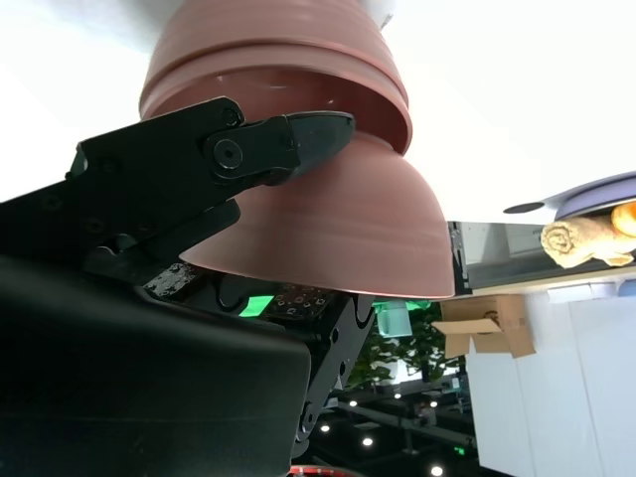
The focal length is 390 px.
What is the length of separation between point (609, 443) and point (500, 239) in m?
1.00

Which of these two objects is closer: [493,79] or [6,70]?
[6,70]

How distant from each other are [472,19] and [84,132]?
0.873 ft

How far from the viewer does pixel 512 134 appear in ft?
1.14

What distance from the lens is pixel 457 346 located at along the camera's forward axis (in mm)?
2286

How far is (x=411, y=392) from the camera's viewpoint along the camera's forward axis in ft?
14.59

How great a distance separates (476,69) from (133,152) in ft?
0.77

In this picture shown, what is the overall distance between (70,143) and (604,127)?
1.471 ft

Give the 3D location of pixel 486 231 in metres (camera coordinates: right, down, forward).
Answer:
(0.826, -0.052, 1.952)

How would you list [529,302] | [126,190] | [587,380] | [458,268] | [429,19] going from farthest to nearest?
[529,302] > [587,380] > [458,268] > [429,19] > [126,190]

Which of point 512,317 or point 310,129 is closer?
point 310,129

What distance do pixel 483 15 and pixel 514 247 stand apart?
1897 mm

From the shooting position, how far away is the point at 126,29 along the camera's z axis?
0.19 metres

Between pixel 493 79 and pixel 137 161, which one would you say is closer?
pixel 137 161

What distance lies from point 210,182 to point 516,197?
555 millimetres

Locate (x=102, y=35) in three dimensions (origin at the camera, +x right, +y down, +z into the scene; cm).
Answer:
(-10.9, -10.3, 19.3)

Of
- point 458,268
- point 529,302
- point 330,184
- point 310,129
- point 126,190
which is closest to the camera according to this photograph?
point 126,190

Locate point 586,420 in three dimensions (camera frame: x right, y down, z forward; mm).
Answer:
(1229, 829, 1789)

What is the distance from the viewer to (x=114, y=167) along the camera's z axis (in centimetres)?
7.2

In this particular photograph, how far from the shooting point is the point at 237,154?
8.6 cm

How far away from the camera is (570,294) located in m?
1.86

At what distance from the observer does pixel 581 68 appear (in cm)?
25.3

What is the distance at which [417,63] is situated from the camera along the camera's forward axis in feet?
0.77
